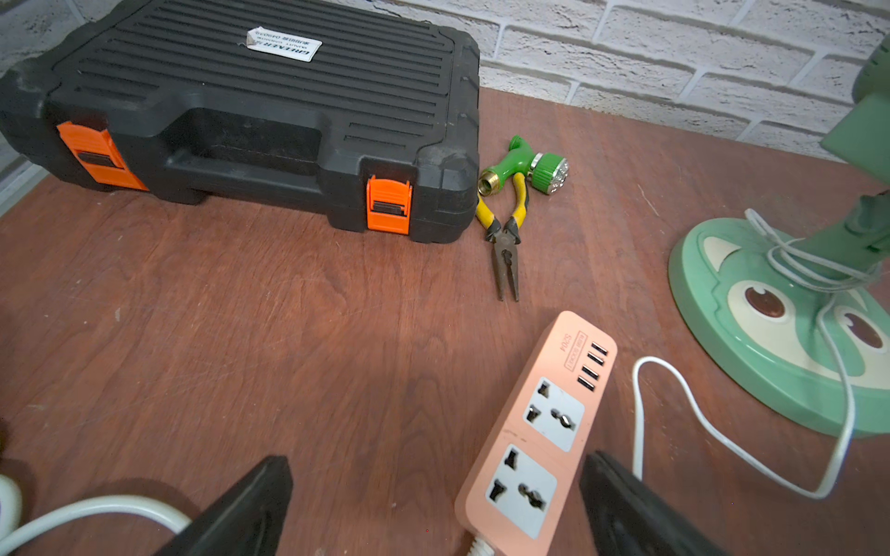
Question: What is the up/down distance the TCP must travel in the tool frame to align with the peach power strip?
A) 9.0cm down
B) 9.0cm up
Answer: A

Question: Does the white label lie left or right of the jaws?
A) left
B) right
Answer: A

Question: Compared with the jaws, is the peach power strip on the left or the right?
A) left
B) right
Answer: B

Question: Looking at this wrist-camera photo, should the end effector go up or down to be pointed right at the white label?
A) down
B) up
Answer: B

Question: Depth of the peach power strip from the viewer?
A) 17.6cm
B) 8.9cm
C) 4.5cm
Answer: A

